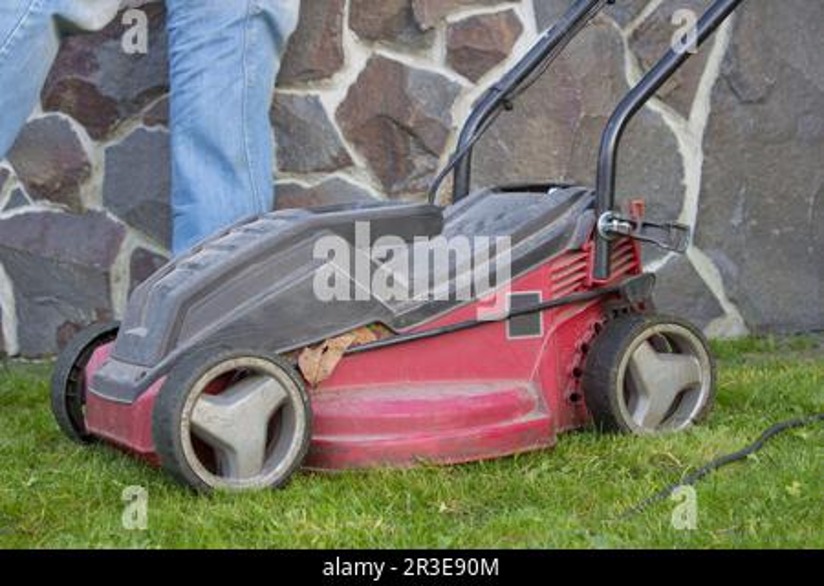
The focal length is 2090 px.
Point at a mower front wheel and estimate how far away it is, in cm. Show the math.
Position in the image: (233, 422)
Edges: (152, 423), (310, 418)
Apparent span = sqrt((310 - 152)^2 + (423 - 418)^2) = 158 px
Physical span: about 16.3 cm
Distance = focal length * physical span / apparent span = 2090 * 16.3 / 158 = 215.6 cm
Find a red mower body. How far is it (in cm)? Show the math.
Position in the image: (433, 383)
Edges: (92, 433), (636, 273)
Apparent span = sqrt((636 - 92)^2 + (433 - 273)^2) = 567 px
Physical span: about 62.7 cm
Distance = focal length * physical span / apparent span = 2090 * 62.7 / 567 = 231.1 cm
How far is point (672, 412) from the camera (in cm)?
247.7
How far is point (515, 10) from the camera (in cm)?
312.7
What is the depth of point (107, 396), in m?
2.268
